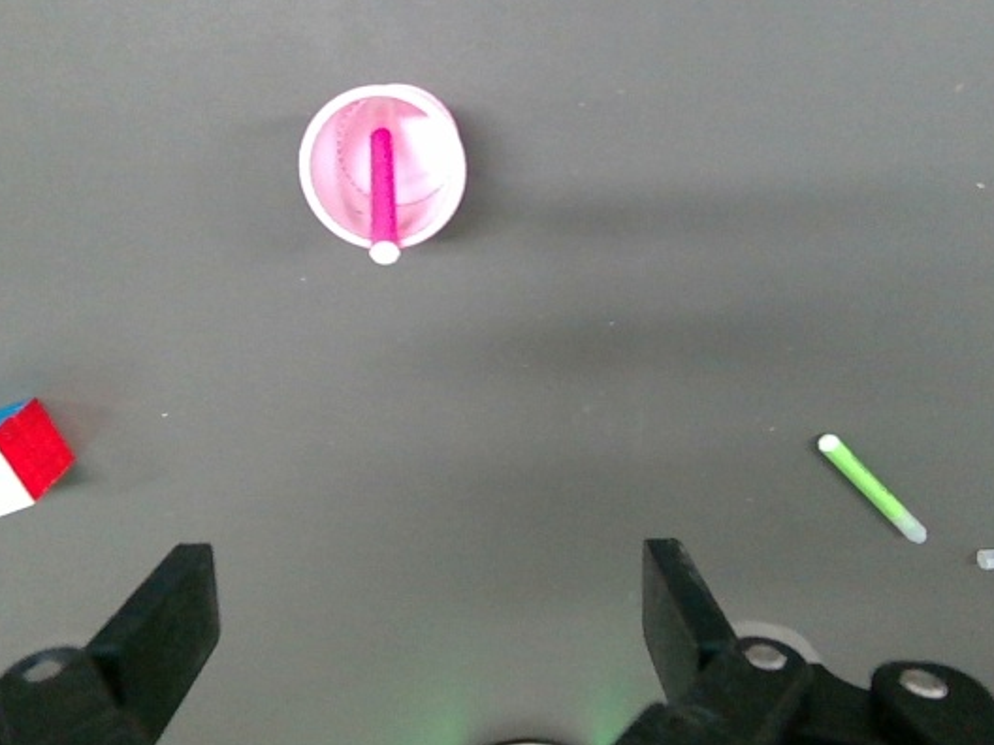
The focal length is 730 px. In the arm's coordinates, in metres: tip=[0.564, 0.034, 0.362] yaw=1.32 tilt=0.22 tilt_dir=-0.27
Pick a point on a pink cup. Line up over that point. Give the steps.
Pink cup: pixel (428, 179)
Where the gripper would land: (464, 244)
Gap right in the image ≈ -0.024 m
Gap up in the image ≈ 0.048 m
Image right, in the arm's axes = (cos(yaw), sin(yaw)) = (cos(1.32), sin(1.32)) = (0.248, 0.969)
Image up, in the arm's axes = (-sin(yaw), cos(yaw)) = (-0.969, 0.248)
Move = gap right * image right + gap up * image up = -0.024 * (0.248, 0.969) + 0.048 * (-0.969, 0.248) = (-0.052, -0.011) m
New position = tip + move = (0.564, 0.034) + (-0.052, -0.011) = (0.512, 0.023) m
Length of the move = sqrt((-0.052)^2 + (-0.011)^2) = 0.053 m
Already lined up (within 0.02 m)? 0.053 >= 0.02, so no
